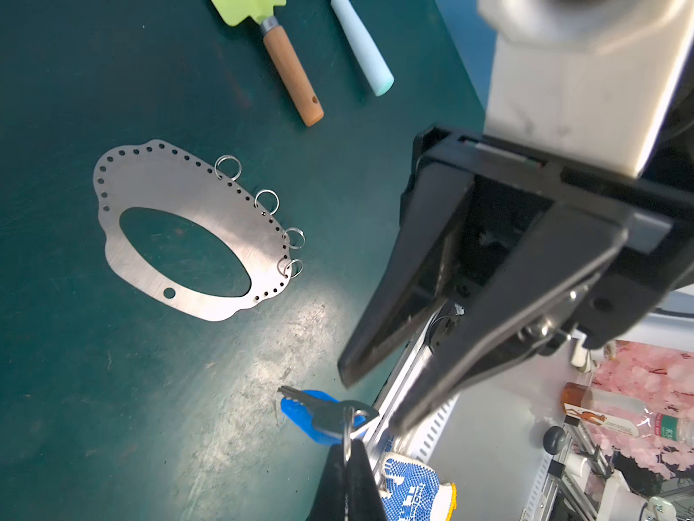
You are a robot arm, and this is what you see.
What is the depth value of the green mat at pixel x=48, y=361?
20 centimeters.
What is the depth value of point x=141, y=176?
24 centimeters.
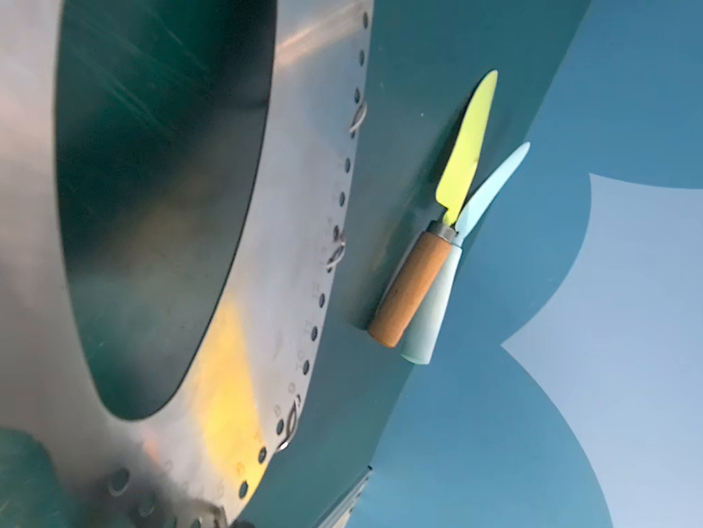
What is the depth value of point x=437, y=315?
44 centimeters.
What is the depth value of the yellow-green toy shovel at pixel x=467, y=151?
34 centimeters.
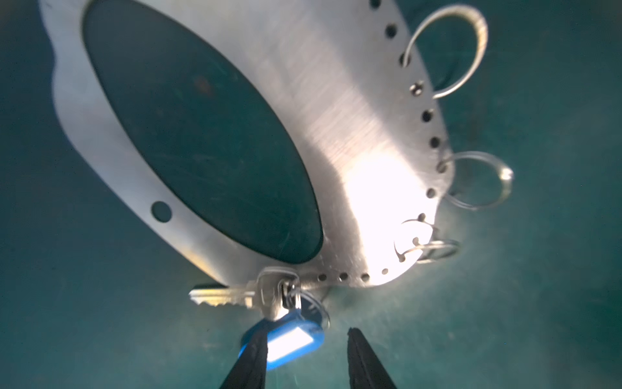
What is the depth value of the keys at pixel x=242, y=297?
11 centimeters.
What is the depth value of point x=115, y=197?
9 centimeters.
